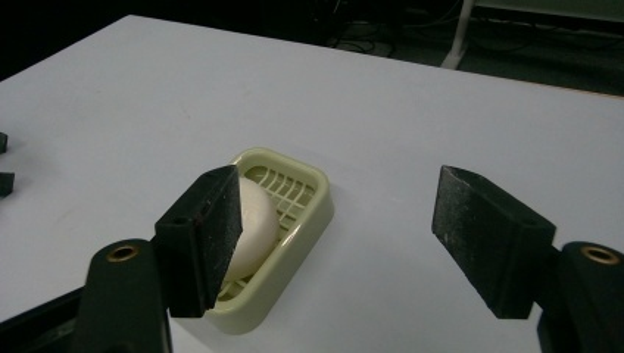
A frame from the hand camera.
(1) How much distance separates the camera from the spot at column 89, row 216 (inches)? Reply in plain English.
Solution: The distance from the camera to the spot at column 89, row 216 is 10.9 inches.
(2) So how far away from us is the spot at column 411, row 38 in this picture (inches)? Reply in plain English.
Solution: Along the camera's viewing axis, the spot at column 411, row 38 is 66.0 inches out.
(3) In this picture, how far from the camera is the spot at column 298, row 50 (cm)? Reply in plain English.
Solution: The distance from the camera to the spot at column 298, row 50 is 42.3 centimeters.
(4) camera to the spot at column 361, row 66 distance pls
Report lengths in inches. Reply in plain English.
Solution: The spot at column 361, row 66 sits 15.0 inches from the camera.
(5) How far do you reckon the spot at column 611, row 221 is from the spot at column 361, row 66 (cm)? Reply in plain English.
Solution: The real-world distance between the spot at column 611, row 221 and the spot at column 361, row 66 is approximately 27.1 centimeters.
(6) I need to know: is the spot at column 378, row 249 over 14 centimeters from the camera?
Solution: yes
